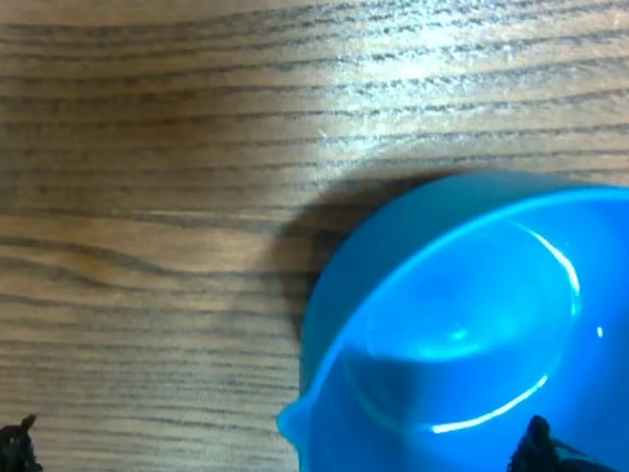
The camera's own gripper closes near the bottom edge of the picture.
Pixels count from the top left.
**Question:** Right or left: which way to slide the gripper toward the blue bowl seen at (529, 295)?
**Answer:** right

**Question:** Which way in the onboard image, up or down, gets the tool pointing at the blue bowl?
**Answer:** up

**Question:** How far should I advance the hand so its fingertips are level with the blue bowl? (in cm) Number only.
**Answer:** 4

